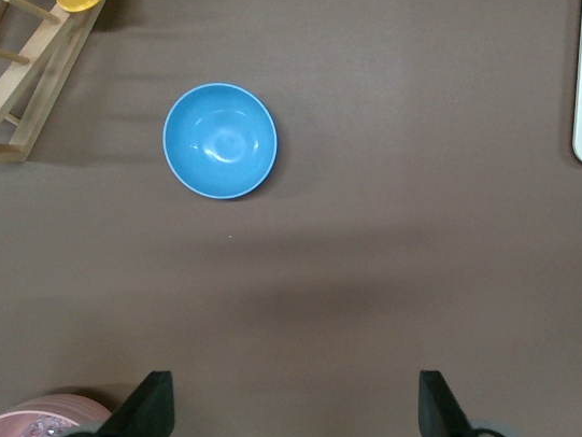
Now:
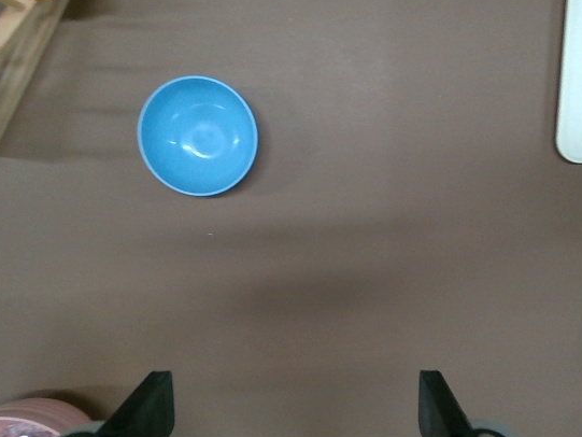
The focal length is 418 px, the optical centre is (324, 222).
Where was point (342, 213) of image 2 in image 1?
[359, 216]
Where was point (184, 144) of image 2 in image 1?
[206, 149]
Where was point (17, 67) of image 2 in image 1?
[51, 76]
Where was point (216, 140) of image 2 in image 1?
[237, 145]
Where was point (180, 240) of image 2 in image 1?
[201, 242]
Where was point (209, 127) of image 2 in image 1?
[230, 132]
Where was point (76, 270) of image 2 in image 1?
[102, 271]
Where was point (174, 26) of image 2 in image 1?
[198, 36]
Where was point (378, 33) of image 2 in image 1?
[394, 40]
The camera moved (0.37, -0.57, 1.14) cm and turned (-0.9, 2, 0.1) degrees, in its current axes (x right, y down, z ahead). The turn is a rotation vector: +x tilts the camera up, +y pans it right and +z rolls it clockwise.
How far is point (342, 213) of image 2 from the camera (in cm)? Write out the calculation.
Match in image 1: (359, 216)
Lens distortion: small
Without the rotation = (359, 216) rotated by (0.9, -2, -0.1) degrees = (344, 209)
Disparity in y = 209 - 213 = -4 px, too small to triangulate
Estimated depth ≈ 55.3 cm
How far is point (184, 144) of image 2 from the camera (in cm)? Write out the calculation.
Match in image 1: (206, 149)
Lens distortion: small
Without the rotation = (206, 149) rotated by (0.9, -2, -0.1) degrees = (190, 142)
Disparity in x = 190 - 184 = 6 px, too small to triangulate
Estimated depth ≈ 51.8 cm
